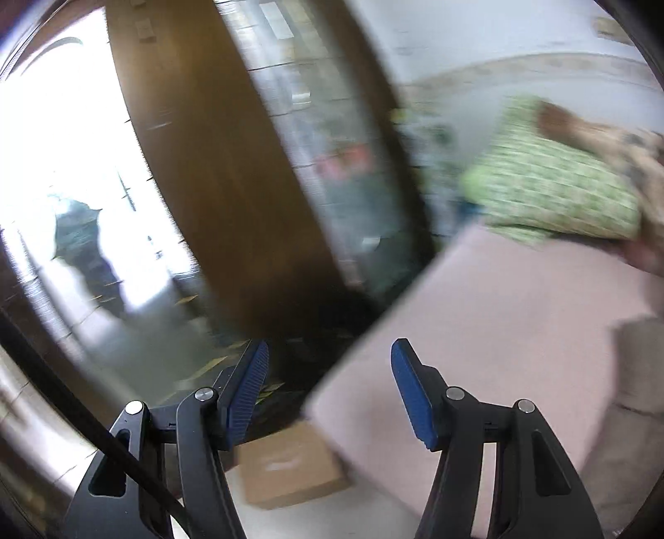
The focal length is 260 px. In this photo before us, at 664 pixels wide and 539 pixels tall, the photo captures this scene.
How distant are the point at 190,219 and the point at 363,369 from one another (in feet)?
1.900

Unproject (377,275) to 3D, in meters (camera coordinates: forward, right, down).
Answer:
(1.011, 0.186, -0.007)

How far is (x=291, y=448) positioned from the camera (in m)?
0.648

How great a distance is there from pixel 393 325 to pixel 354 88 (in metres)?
0.868

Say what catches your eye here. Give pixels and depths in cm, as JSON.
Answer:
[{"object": "cardboard box", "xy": [291, 469], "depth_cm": 58.1}]

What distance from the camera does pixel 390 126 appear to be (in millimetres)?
891

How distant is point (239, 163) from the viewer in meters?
0.641

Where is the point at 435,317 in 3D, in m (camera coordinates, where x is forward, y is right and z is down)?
(0.523, 0.229, 0.088)

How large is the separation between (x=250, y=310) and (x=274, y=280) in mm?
117

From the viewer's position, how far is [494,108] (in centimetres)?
65.3

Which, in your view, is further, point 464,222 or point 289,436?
point 464,222

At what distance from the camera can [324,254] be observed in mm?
844

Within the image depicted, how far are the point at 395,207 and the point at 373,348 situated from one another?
653 mm

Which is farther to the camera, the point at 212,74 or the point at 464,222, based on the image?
the point at 464,222

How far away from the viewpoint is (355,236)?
0.918 meters

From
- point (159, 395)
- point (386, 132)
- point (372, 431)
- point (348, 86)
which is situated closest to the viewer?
point (372, 431)

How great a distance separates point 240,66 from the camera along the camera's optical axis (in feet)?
1.822

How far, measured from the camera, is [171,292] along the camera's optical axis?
65.8 cm
